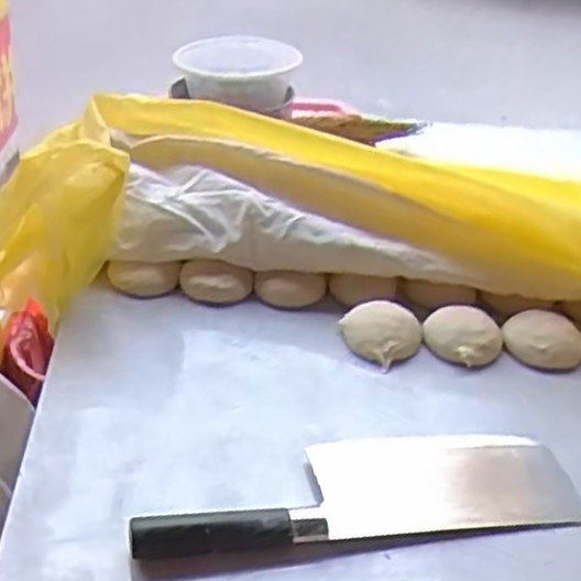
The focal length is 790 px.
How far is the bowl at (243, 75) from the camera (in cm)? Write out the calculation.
Opposite edges: (172, 60), (292, 83)
Actual size: about 14.1 cm
Size in the image = sqrt((292 - 172)^2 + (83 - 60)^2) = 122 px
Depth = focal length * actual size / size in the image = 790 * 14.1 / 122 = 91.3 cm
